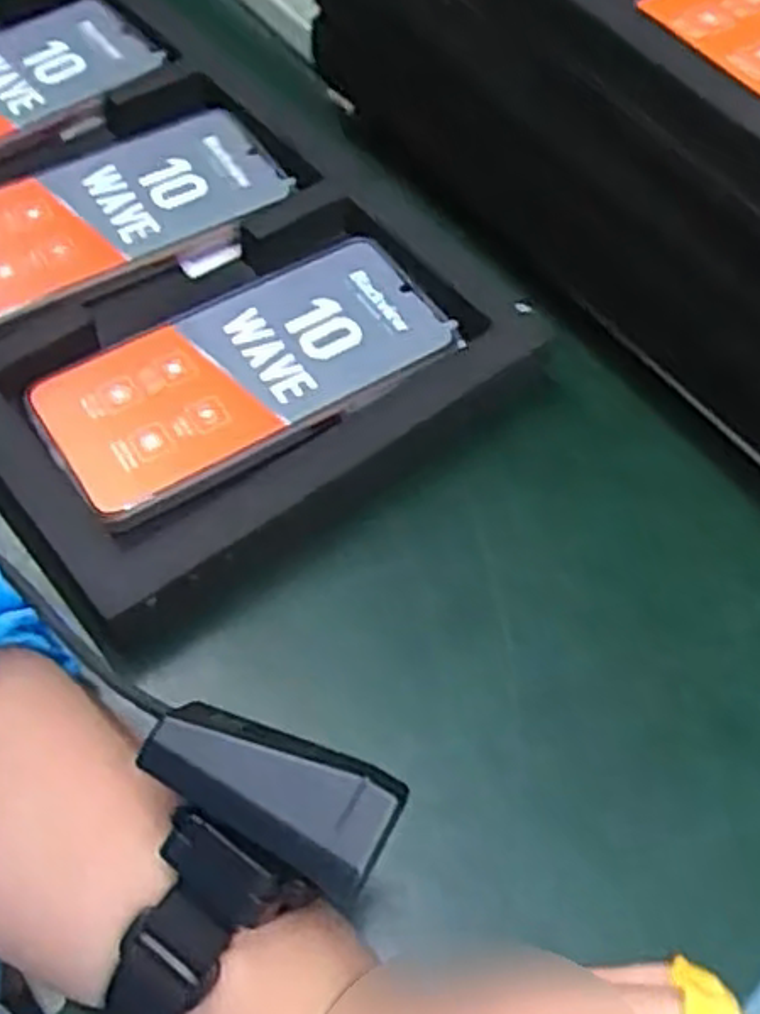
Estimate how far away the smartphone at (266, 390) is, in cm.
44.6
